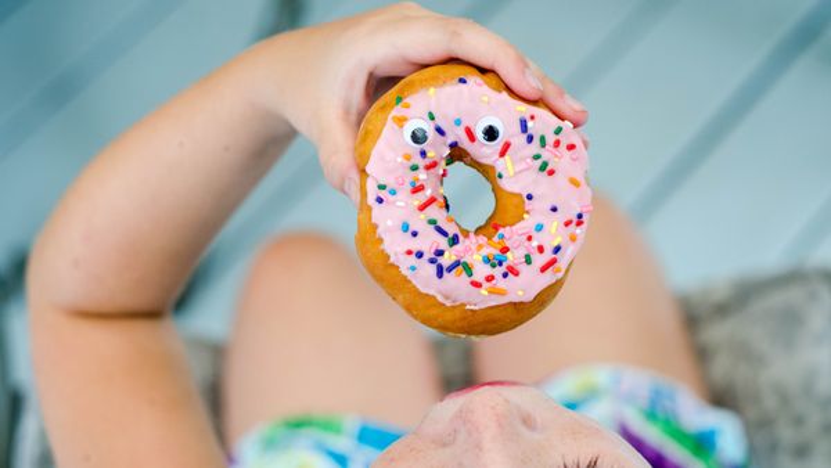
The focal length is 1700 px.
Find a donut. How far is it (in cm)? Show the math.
Location: (424, 219)
Endpoints: (438, 67), (499, 333)
Span in pixels = sqrt((499 - 438)^2 + (333 - 67)^2) = 273 px
Real span: about 9.3 cm
Depth = focal length * real span / span in pixels = 1700 * 9.3 / 273 = 57.9 cm
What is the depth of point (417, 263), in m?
0.58
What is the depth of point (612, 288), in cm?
78.1
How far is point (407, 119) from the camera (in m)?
0.57
